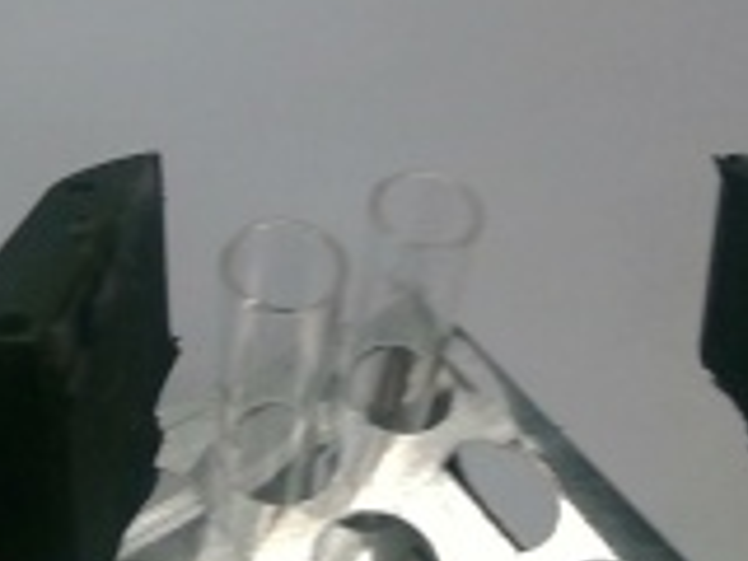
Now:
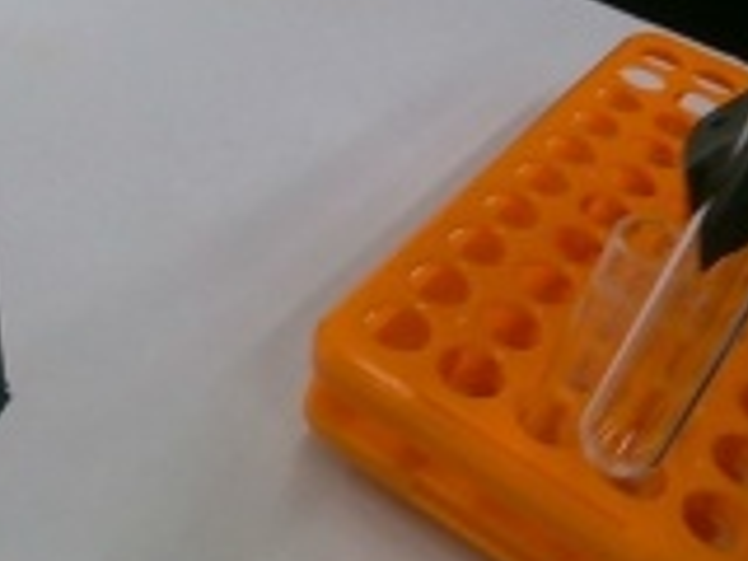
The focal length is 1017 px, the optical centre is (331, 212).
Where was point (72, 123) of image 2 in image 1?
[659, 50]
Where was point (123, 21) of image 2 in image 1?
out of view
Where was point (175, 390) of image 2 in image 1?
out of view
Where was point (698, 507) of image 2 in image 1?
out of view
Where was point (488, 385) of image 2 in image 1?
out of view
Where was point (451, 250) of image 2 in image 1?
out of view
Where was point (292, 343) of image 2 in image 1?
out of view
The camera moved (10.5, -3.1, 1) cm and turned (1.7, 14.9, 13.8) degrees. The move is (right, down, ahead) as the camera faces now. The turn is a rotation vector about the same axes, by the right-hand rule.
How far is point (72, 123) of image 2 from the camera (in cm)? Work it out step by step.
In image 1: (659, 50)
Lens distortion: small
Corrected for the turn = (659, 50) rotated by (-1.7, -14.9, -13.8) degrees = (344, 48)
Disparity in x = 344 - 72 = 272 px
Pixels from centre = 344 - 331 = 13 px
Depth = (focal length · move right - pixels from centre · move ahead) / disparity = (1017 · 10.5 - 13 · 1) / 272 = (10678.5 - 13) / 272 = 10665.5 / 272 = 39.2 cm
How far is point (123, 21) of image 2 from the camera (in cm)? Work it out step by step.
In image 1: out of view, so can't triangulate
Estimated depth ≈ 45.1 cm
